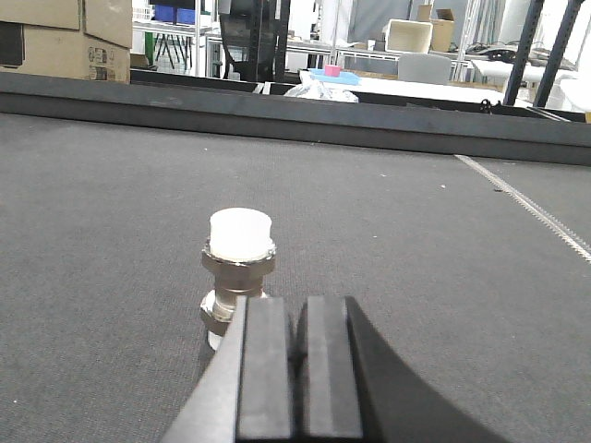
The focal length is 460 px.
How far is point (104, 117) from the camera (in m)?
0.925
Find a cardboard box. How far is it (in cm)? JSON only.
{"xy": [72, 39], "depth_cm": 91.5}
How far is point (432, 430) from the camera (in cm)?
6.6
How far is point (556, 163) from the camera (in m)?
0.915
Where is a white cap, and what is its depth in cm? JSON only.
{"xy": [241, 230], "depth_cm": 31.0}
